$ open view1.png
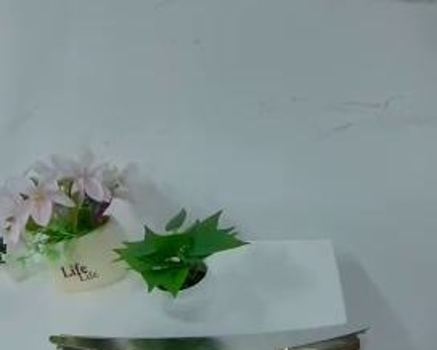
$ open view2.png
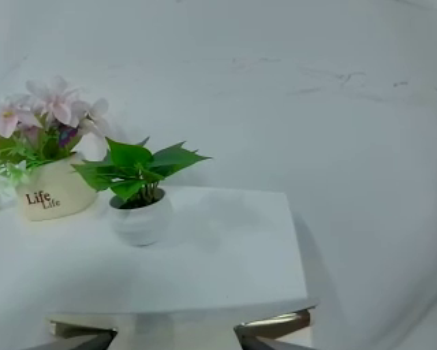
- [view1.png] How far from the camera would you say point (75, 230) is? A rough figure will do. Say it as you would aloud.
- twenty-six centimetres
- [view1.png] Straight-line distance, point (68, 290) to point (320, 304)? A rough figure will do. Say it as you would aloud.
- thirty-two centimetres
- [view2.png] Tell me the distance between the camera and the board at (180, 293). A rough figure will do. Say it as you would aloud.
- thirteen centimetres
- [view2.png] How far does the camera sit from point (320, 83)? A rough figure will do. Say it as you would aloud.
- thirty centimetres
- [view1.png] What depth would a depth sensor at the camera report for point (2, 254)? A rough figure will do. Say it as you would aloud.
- thirty-two centimetres
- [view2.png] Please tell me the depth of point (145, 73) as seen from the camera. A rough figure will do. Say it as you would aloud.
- thirty-four centimetres
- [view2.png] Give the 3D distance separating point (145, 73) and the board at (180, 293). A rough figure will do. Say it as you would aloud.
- thirty-five centimetres
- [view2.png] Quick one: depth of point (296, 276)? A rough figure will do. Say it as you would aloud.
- fifteen centimetres
